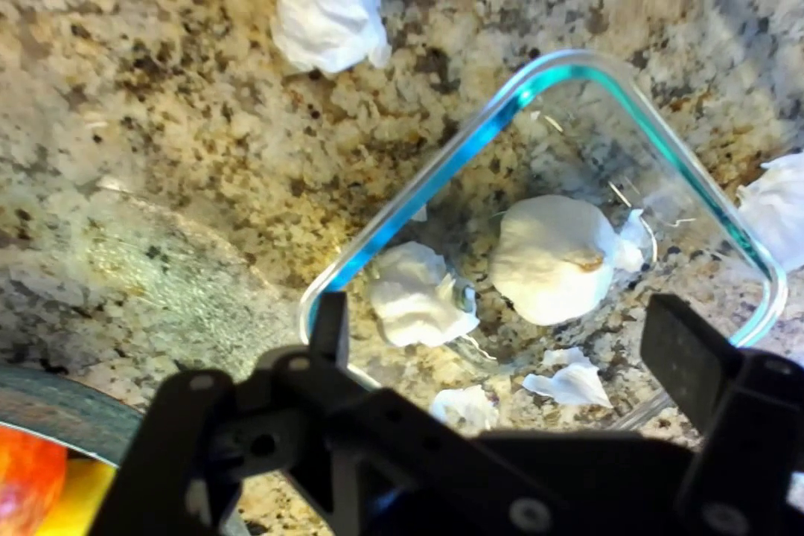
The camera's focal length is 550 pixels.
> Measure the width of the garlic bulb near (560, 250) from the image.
Maybe 56 millimetres.
